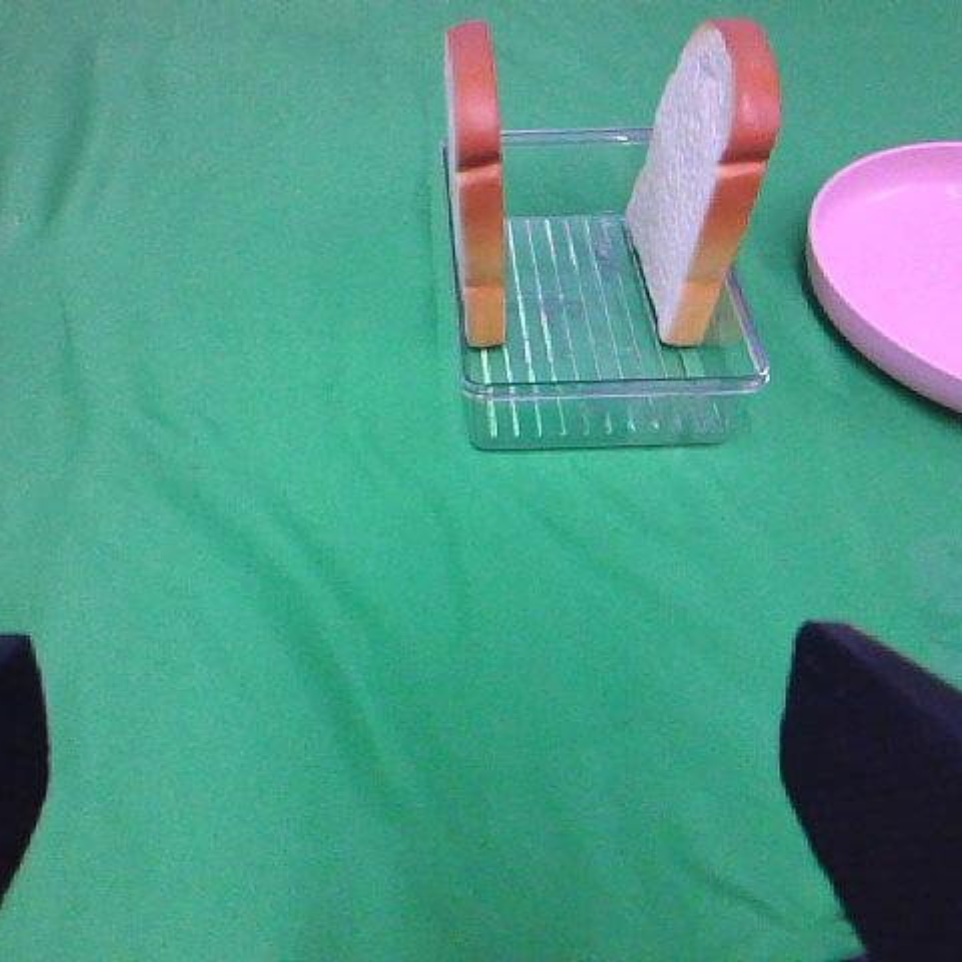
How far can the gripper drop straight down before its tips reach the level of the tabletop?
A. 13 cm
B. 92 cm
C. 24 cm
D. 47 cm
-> C. 24 cm
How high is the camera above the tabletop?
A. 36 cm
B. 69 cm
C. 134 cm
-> A. 36 cm
